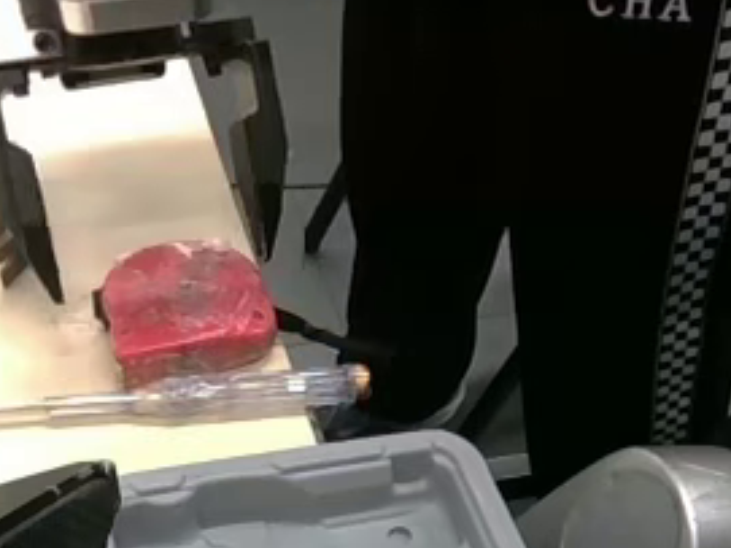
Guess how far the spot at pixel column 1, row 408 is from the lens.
0.343 m
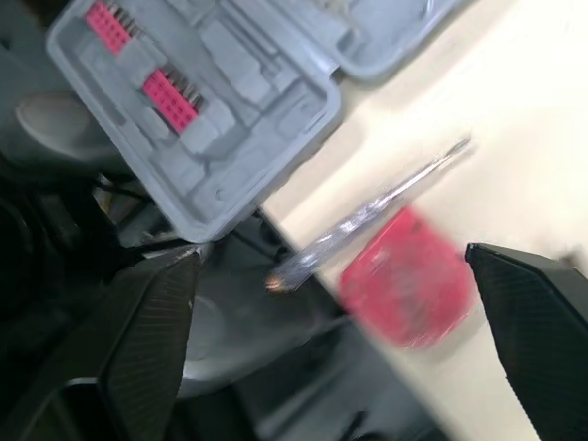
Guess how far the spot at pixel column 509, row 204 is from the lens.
0.193 m
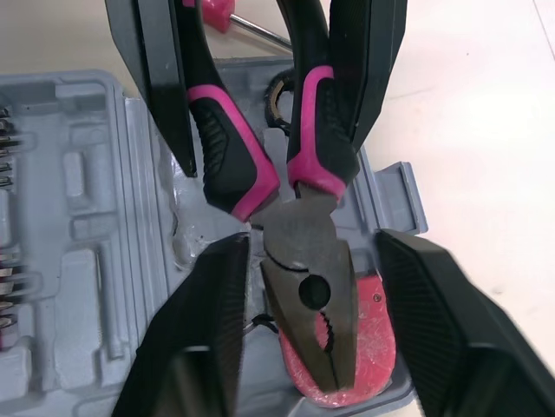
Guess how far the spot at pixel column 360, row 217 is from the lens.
0.197 m
